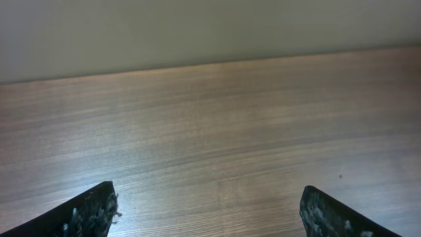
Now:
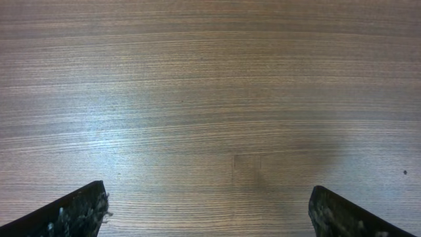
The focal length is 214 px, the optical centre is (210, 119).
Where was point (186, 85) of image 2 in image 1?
[177, 138]
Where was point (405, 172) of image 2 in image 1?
[340, 176]
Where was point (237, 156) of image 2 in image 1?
[220, 182]
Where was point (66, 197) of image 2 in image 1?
on the gripper
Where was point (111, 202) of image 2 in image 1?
[131, 230]
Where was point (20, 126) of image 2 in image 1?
[61, 183]
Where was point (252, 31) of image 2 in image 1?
[217, 98]
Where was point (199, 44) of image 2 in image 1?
[183, 110]
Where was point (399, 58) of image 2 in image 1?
[317, 101]
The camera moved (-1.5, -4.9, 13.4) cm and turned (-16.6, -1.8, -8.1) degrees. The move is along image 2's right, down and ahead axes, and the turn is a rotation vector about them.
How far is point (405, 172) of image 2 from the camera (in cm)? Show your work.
In image 1: (340, 176)
Lens distortion: small
With the camera's turn undone = (340, 176) rotated by (16.6, 1.8, 8.1) degrees = (338, 131)
Disparity in x = 338 - 405 = -67 px
Pixels from centre = 338 - 210 = 128 px
Depth = (focal length · move right - pixels from centre · move ahead) / disparity = (214 · (-1.5) - 128 · 13.4) / (-67) = (-321 - 1715.2) / (-67) = -2036.2 / (-67) = 30.4 cm
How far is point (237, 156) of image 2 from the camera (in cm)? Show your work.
In image 1: (220, 182)
Lens distortion: small
With the camera's turn undone = (220, 182) rotated by (16.6, 1.8, 8.1) degrees = (222, 120)
Disparity in y = 120 - 156 = -36 px
Pixels from centre = 120 - 119 = 1 px
Depth = (focal length · move down - pixels from centre · move ahead) / disparity = (214 · (-4.9) - 1 · 13.4) / (-36) = (-1048.6 - 13.4) / (-36) = -1062 / (-36) = 29.5 cm
